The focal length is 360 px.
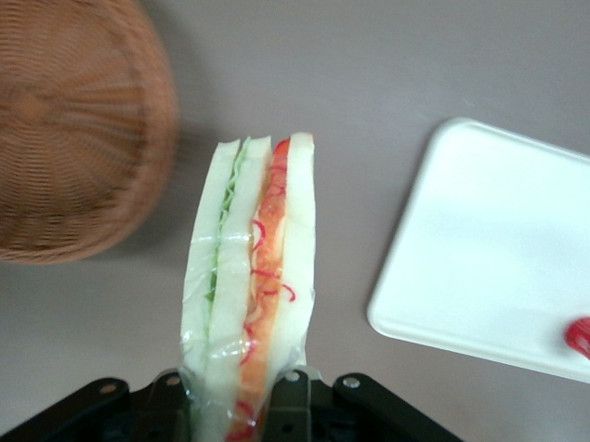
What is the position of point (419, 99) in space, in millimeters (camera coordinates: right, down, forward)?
(129, -126, 373)

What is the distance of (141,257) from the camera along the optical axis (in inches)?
16.19

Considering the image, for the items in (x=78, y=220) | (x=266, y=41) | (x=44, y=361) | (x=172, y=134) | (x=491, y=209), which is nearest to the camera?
(x=172, y=134)

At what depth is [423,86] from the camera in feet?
1.21

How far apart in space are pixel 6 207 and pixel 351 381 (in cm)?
41.8

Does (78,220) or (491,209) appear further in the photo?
(491,209)

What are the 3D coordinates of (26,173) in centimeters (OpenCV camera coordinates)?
(-27.6, -4.9, 36.9)

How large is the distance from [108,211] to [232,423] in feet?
1.06

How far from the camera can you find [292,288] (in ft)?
0.42

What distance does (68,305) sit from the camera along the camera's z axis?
426mm

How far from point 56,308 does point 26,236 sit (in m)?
0.11

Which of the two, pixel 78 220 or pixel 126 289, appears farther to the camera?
pixel 126 289

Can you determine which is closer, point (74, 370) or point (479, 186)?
point (479, 186)

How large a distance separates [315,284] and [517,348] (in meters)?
0.28

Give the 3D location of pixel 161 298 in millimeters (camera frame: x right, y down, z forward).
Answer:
(-159, 92, 427)

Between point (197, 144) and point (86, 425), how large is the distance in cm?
32.0

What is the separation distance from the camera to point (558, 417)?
49.1 centimetres

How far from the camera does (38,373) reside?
0.45 m

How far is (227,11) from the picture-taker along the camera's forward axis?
1.132ft

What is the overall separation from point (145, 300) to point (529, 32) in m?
0.50

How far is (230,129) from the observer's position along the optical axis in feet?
1.23

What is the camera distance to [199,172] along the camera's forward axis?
38.5 cm

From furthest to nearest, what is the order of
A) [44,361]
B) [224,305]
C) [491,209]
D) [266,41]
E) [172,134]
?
[44,361] → [491,209] → [266,41] → [172,134] → [224,305]
